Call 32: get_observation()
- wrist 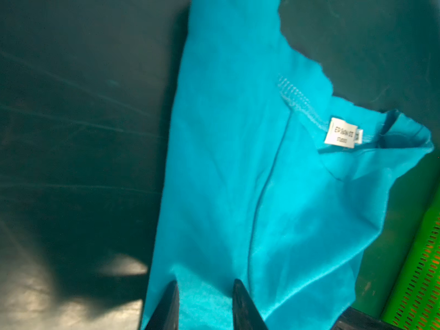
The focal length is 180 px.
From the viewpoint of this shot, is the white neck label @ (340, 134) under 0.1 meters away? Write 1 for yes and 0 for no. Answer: 0
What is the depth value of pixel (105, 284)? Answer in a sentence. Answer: That's 0.077 meters.
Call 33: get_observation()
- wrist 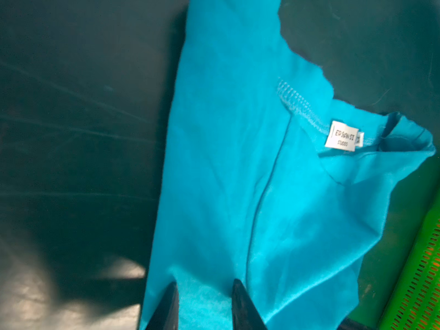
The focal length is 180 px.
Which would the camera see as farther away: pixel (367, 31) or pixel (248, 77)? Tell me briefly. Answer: Pixel (367, 31), by depth.
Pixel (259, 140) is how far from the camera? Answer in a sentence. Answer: Pixel (259, 140) sits about 0.095 meters away.
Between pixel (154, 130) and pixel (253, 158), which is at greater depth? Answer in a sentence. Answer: I'd go with pixel (253, 158).
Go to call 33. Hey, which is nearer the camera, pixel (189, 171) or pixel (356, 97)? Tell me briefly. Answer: Pixel (189, 171).
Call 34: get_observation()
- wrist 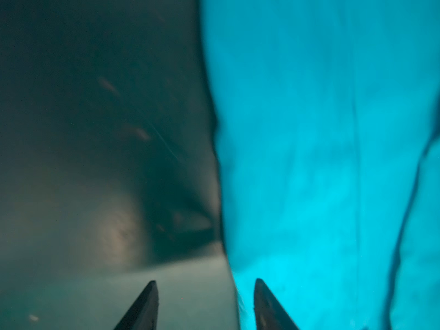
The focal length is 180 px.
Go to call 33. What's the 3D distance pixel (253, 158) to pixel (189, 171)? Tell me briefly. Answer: roughly 0.035 meters
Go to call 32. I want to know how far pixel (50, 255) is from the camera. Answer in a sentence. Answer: The camera is 0.064 meters from pixel (50, 255).
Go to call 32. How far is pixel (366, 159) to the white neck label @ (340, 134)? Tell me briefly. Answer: Somewhere around 0.038 meters.
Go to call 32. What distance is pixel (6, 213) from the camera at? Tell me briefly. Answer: Roughly 0.056 meters.
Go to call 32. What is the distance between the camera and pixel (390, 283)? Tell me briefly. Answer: About 0.315 meters.
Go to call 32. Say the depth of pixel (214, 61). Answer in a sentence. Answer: Pixel (214, 61) sits about 0.074 meters away.
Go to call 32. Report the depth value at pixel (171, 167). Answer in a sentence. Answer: It's about 0.078 meters away.
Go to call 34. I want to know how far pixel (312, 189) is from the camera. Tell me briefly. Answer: 0.124 meters, roughly.
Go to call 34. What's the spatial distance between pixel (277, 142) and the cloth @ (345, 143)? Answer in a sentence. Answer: It's about 0.045 meters.
